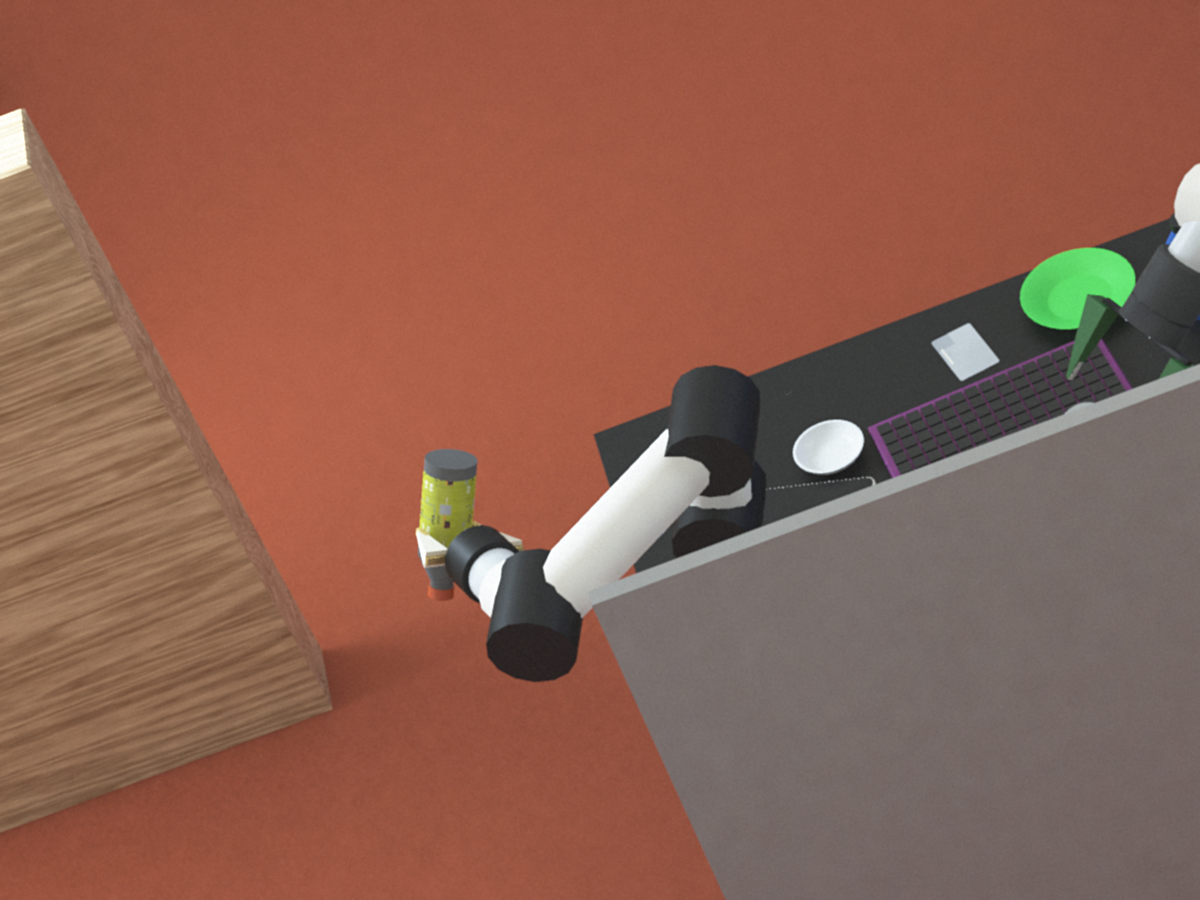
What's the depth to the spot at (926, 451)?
12.5 feet

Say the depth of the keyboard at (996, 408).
12.5 feet

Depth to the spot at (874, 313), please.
16.4 feet

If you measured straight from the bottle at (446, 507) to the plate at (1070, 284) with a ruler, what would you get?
2.8 feet

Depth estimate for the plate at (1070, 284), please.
13.0 feet

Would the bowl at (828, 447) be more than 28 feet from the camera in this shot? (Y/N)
N

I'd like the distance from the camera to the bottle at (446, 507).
11.9 feet

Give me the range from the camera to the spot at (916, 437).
12.6 feet

